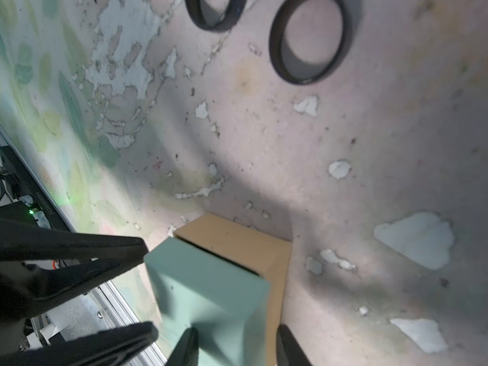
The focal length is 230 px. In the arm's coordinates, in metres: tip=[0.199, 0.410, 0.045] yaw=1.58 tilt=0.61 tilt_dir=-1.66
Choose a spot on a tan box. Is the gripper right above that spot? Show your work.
Tan box: at (238, 243)
Going straight down, the gripper lands at: (232, 335)
Gap right in the picture ≈ -0.011 m (measured parallel to the ground, though from here the point appears right of the landing spot)
Gap up in the picture ≈ 0.027 m
Picture right, in the arm's axes = (cos(yaw), sin(yaw)) = (cos(1.58), sin(1.58)) = (-0.009, 1.000)
Picture up, in the arm's axes = (-sin(yaw), cos(yaw)) = (-1.000, -0.009)
Move = gap right × picture right + gap up × picture up = -0.011 × (-0.009, 1.000) + 0.027 × (-1.000, -0.009) = (-0.027, -0.011) m
Target = tip + move = (0.199, 0.410) + (-0.027, -0.011) = (0.172, 0.399) m
Distance to move = √((-0.027)² + (-0.011)²) = 0.029 m
Lined up (within 0.02 m)? 0.029 ≥ 0.02, so no
